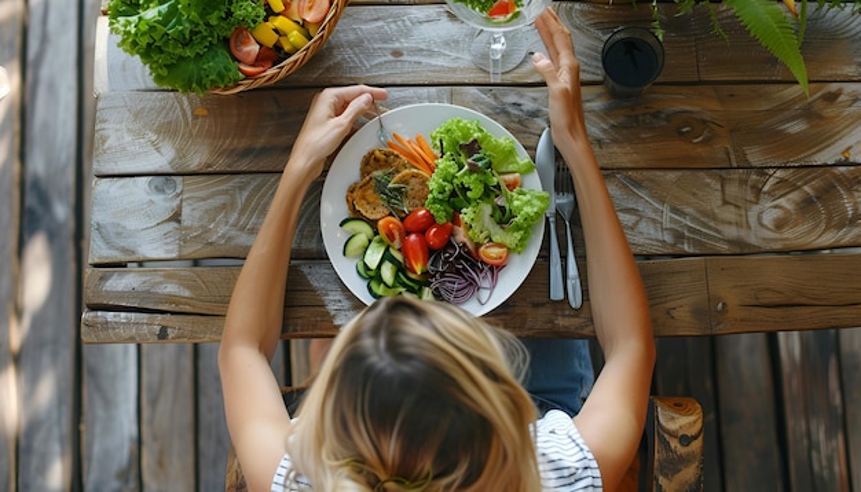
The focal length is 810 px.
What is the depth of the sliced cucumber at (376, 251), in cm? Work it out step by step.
Endpoints: (381, 238), (367, 267)
True size ≈ 5.8 cm
Size in the image = √((381 - 367)² + (267 - 238)²) = 32 px
Distance = focal length × true size / size in the image = 810 × 5.8 / 32 = 146.8 cm
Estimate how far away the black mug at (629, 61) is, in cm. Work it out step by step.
Endpoints: (632, 26), (632, 97)
True size ≈ 13.3 cm
Size in the image = 97 - 26 = 71 px
Distance = focal length × true size / size in the image = 810 × 13.3 / 71 = 151.7 cm
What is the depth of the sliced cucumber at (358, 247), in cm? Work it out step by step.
Endpoints: (363, 233), (349, 258)
True size ≈ 5.2 cm
Size in the image = √((363 - 349)² + (258 - 233)²) = 29 px
Distance = focal length × true size / size in the image = 810 × 5.2 / 29 = 145.2 cm
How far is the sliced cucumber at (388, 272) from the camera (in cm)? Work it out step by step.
Endpoints: (388, 260), (388, 286)
True size ≈ 4.6 cm
Size in the image = 286 - 260 = 26 px
Distance = focal length × true size / size in the image = 810 × 4.6 / 26 = 143.3 cm
